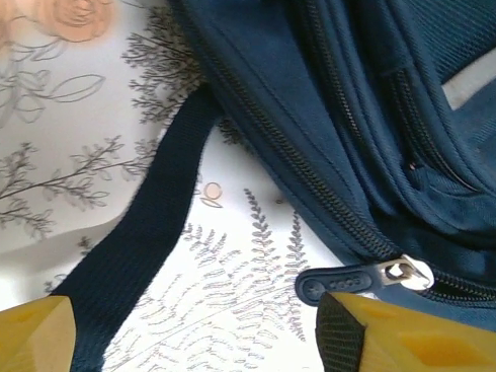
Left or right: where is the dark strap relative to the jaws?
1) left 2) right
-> 1
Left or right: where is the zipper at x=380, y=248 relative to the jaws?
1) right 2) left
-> 1
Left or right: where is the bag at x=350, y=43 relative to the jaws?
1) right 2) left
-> 1
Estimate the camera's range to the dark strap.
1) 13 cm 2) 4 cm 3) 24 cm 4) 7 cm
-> 1
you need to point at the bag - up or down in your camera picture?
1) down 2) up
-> 2
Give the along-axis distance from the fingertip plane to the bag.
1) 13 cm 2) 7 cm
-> 2
